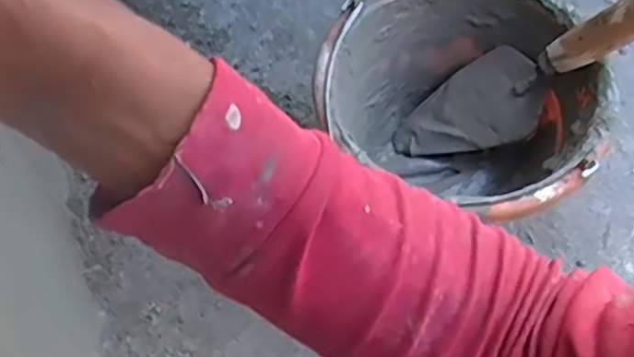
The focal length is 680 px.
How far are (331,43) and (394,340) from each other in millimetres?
366

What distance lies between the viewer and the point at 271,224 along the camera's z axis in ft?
0.787

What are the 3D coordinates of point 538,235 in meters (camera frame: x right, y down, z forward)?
(0.226, 0.058, 0.670)

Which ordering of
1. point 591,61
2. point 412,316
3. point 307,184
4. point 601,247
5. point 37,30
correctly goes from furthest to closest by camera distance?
point 601,247, point 591,61, point 412,316, point 307,184, point 37,30

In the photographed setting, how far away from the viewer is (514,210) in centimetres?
51.1

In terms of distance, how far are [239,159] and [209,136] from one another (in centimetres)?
1.3

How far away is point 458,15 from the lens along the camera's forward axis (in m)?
0.656

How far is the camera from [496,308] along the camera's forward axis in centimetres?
28.3

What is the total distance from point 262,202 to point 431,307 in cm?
8.8

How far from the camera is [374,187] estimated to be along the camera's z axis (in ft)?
0.877

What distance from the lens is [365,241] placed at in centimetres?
25.7

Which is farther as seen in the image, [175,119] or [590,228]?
[590,228]

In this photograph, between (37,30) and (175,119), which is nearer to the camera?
(37,30)

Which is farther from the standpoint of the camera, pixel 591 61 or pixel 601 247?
pixel 601 247

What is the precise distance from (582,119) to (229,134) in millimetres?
429

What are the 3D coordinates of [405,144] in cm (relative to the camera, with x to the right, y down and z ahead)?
(9.5, -3.5, 71.4)

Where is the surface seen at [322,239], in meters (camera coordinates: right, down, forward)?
(0.003, 0.023, 0.252)

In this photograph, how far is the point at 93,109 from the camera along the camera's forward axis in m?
0.210

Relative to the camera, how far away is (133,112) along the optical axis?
21.3cm

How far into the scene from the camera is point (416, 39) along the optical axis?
670 mm

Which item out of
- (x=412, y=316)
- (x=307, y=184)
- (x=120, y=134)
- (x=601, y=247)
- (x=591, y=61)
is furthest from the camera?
(x=601, y=247)

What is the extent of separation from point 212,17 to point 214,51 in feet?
0.149

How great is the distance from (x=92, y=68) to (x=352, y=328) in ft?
0.451
